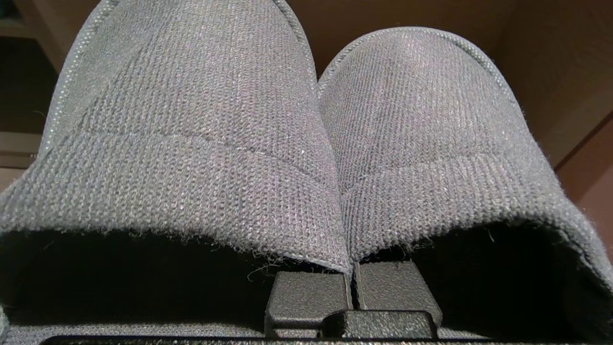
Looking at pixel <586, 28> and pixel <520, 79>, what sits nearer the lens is pixel <586, 28>.
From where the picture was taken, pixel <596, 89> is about 71 cm away.
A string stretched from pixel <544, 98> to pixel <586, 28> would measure 18 cm.
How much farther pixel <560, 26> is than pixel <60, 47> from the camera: 22 cm.
